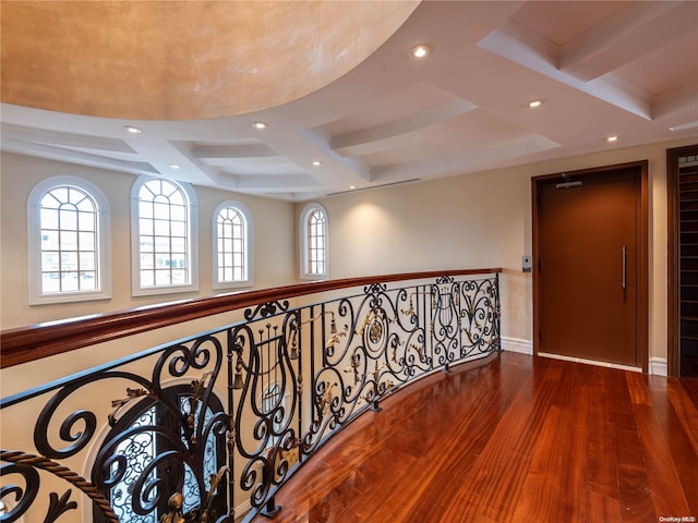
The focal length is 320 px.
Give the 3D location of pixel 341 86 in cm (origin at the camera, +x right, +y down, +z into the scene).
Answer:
(-5, -115, 208)

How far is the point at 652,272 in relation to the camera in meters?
3.13

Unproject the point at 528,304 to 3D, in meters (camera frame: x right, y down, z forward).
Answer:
(2.15, 0.52, 3.79)

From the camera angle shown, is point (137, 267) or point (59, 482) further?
point (137, 267)

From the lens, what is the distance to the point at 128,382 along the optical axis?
4.36 meters

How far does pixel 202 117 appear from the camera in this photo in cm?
255

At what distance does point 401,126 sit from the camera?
10.1 feet

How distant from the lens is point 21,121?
8.53ft

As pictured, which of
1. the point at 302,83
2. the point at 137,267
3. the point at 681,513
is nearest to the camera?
the point at 681,513

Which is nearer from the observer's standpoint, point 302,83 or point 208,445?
point 302,83

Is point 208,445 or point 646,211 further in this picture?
point 208,445

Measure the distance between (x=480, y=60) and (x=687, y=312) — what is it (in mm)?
3263

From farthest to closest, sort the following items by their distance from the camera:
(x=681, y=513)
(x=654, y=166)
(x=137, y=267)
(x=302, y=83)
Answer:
(x=137, y=267) > (x=654, y=166) > (x=302, y=83) > (x=681, y=513)

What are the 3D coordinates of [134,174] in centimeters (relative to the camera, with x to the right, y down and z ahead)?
(-300, -121, 442)

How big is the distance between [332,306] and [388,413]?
371 cm

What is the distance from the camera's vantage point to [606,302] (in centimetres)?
344

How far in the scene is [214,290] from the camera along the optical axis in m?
5.39

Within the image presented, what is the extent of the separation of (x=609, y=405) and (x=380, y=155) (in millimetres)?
3445

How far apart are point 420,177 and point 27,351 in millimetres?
4384

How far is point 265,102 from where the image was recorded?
7.95 feet

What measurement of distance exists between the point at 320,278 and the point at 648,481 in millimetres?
5215

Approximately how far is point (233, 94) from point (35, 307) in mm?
3453

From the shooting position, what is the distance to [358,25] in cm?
192
